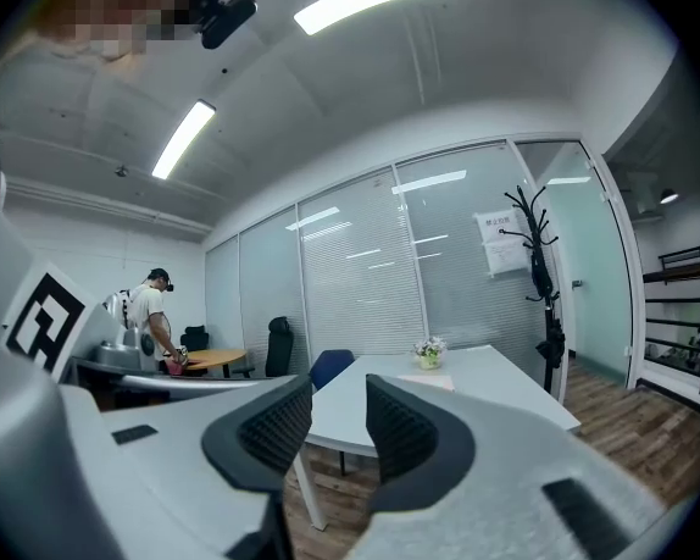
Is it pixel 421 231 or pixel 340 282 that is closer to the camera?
pixel 421 231

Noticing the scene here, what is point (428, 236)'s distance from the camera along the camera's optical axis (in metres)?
1.362

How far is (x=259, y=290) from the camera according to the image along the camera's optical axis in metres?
2.022

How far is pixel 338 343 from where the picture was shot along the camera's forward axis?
5.137 ft

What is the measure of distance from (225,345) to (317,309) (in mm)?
1761

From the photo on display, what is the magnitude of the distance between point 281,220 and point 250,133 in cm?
159.7

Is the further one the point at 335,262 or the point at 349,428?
the point at 335,262

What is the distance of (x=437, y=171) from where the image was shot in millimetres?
1361

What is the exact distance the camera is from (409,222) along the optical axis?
4.674ft

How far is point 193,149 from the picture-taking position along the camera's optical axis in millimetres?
1936

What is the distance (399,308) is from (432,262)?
425mm

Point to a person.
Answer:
(151, 325)

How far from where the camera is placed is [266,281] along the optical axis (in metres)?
1.983

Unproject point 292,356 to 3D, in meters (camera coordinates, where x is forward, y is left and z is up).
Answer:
(1.735, 0.587, -0.789)

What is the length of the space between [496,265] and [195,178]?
14.482 feet

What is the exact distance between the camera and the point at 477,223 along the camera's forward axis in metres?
1.212

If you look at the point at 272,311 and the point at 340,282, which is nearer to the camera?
the point at 340,282

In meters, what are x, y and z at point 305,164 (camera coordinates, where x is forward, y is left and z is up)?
(1.956, 0.515, 1.392)
